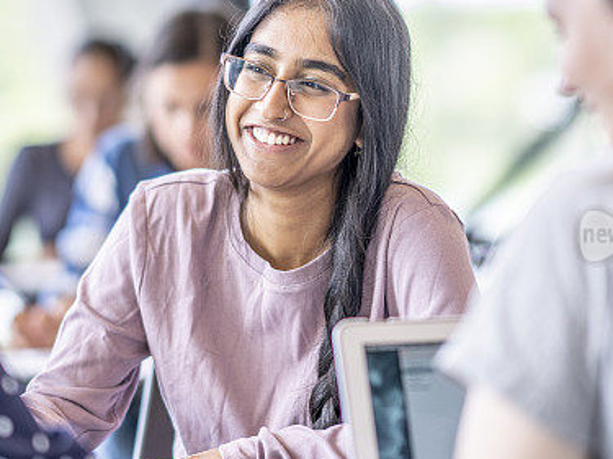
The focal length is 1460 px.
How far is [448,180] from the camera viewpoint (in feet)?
18.9

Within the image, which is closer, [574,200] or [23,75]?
[574,200]

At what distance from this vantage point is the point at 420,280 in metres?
1.90

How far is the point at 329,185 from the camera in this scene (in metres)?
2.06

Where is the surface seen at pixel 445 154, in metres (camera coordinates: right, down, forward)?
(0.55, -0.30, 5.78)

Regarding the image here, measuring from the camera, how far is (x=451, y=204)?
203cm

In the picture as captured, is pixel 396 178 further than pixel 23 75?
No

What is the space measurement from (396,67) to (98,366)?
0.59 m

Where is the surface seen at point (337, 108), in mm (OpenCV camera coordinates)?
(42, -165, 1996)

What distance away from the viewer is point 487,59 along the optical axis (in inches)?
223

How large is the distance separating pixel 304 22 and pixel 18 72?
507 centimetres

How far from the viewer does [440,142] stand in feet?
18.9

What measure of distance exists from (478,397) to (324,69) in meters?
0.96

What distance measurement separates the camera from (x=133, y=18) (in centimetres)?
682

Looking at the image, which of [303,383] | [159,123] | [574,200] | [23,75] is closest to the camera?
[574,200]

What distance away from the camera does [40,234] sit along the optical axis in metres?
5.18

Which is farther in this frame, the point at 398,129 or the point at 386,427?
the point at 398,129

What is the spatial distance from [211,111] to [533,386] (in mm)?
1149

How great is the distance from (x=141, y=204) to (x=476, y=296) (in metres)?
0.49

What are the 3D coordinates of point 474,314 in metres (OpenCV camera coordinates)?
(0.13, 0.07, 1.13)

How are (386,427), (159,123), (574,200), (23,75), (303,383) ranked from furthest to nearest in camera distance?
(23,75), (159,123), (303,383), (386,427), (574,200)

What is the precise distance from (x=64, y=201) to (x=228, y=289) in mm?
3215

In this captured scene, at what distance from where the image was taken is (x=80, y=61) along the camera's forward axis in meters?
5.25
